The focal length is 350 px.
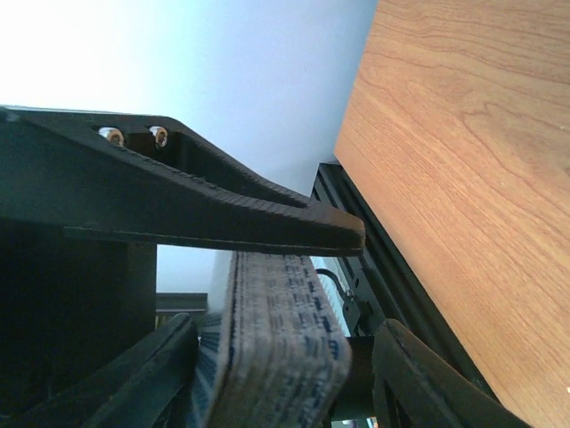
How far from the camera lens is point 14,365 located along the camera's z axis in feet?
0.263

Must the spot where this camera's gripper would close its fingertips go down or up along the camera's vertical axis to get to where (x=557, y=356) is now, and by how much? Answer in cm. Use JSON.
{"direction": "down", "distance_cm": 3.4}

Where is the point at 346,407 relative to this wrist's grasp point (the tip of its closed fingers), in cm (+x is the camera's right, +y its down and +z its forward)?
(4.3, 10.9, 15.9)

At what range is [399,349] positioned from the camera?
6.9 centimetres

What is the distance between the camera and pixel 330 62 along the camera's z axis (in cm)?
43.3

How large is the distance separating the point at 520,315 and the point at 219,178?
17.7 centimetres

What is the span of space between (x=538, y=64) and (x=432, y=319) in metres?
0.173

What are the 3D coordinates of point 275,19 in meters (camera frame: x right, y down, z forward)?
(-0.011, -0.221, 0.395)

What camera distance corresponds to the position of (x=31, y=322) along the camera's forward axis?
0.269ft

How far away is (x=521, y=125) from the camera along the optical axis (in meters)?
0.190

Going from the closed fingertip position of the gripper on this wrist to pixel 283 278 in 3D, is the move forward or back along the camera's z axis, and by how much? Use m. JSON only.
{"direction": "back", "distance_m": 0.030}

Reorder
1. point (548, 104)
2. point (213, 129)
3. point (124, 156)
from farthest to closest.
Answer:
point (213, 129) → point (548, 104) → point (124, 156)

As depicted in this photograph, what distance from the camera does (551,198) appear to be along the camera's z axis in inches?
6.74

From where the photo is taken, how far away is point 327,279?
426 mm

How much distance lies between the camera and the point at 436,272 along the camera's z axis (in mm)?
249

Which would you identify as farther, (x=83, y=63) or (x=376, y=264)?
(x=83, y=63)

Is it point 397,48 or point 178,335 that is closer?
point 178,335

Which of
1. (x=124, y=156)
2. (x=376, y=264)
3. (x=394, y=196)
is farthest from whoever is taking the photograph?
(x=376, y=264)

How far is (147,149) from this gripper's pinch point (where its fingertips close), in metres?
0.065

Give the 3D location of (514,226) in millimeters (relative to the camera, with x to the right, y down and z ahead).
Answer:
(126, 7, 190)

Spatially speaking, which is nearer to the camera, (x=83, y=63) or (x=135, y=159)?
(x=135, y=159)

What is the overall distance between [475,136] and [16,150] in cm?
23.6

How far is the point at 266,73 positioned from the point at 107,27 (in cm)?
18.0

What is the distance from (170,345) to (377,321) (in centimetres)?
26.7

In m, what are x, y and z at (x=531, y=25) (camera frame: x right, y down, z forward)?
(0.134, -0.102, 0.188)

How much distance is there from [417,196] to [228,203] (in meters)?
0.235

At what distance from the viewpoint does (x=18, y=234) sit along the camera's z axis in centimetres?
7.2
